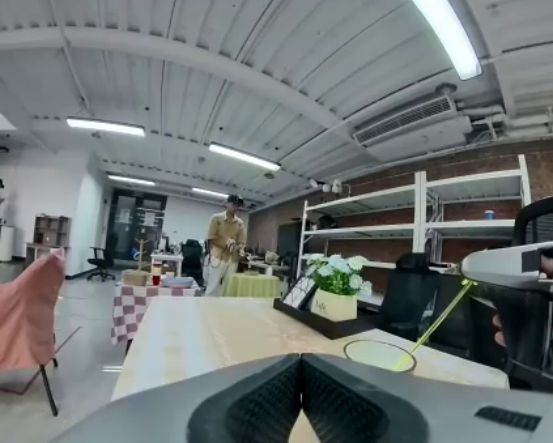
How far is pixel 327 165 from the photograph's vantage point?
12.044ft

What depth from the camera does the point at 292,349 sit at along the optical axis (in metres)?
0.332

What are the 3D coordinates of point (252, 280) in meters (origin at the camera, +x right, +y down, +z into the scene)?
(-0.258, 0.618, 2.032)

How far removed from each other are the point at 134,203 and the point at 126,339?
496.4cm

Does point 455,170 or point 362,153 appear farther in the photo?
point 362,153

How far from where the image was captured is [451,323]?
97.5 centimetres

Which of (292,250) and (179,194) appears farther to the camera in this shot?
(179,194)

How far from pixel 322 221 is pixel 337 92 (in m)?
1.788

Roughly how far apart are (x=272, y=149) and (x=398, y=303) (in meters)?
3.134

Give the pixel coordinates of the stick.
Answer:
(441, 314)

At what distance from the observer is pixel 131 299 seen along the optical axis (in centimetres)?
113.1

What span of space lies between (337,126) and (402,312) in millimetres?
2223

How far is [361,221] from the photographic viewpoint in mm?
2911

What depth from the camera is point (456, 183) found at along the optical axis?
1.408m

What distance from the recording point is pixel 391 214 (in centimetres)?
249.2

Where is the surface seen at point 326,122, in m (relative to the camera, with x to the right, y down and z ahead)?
(0.587, -1.252, 2.357)

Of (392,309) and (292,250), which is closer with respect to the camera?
(392,309)

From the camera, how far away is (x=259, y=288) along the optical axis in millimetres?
2028
